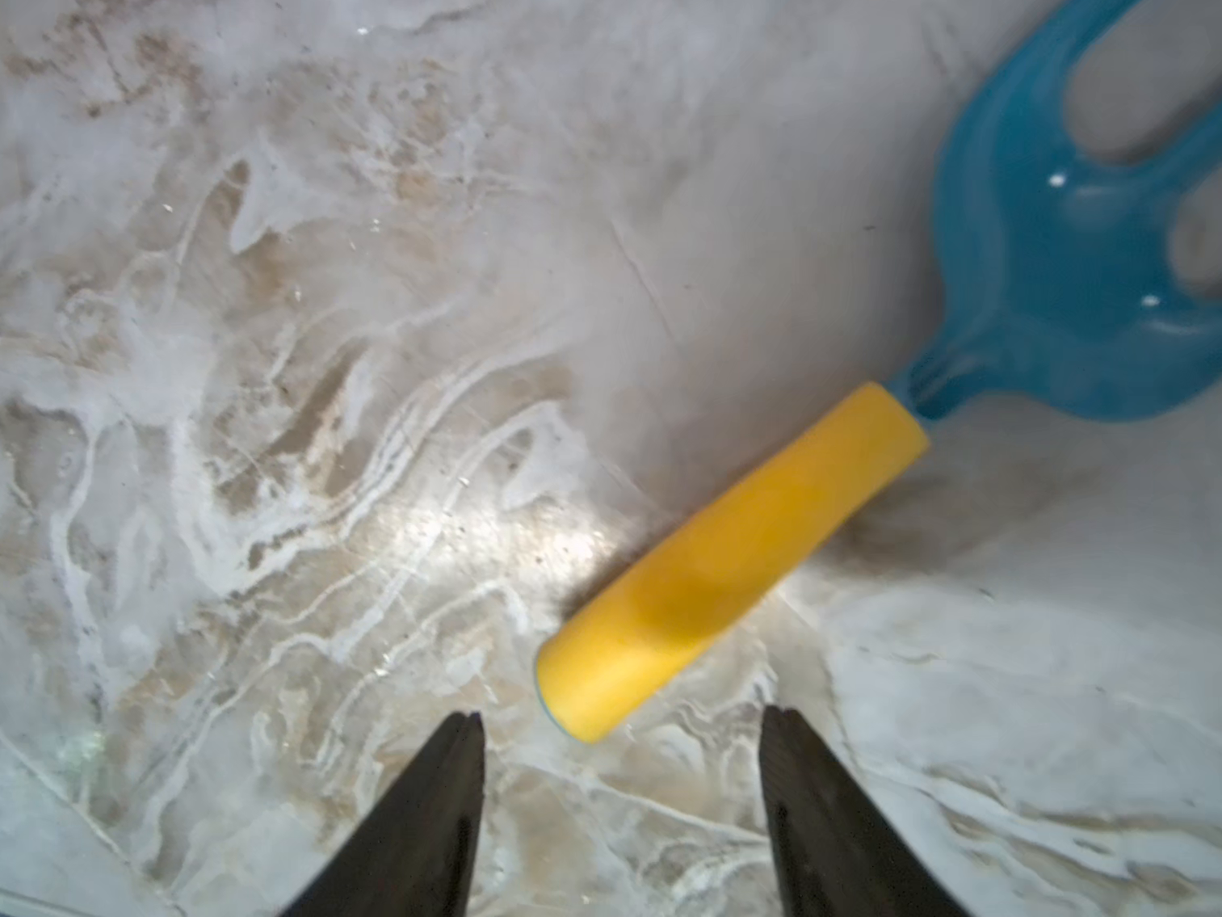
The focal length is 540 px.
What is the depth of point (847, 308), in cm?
12.0
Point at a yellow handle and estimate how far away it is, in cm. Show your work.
Pixel: (644, 628)
Edges: (548, 710), (904, 407)
Span in the image = √((904 − 548)² + (710 − 407)²) = 467 px
Actual span ≈ 10.0 cm
Distance from the camera = focal length × actual span / span in the image = 540 × 10.0 / 467 = 11.6 cm
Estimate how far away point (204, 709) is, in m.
0.18
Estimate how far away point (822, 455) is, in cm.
11.4
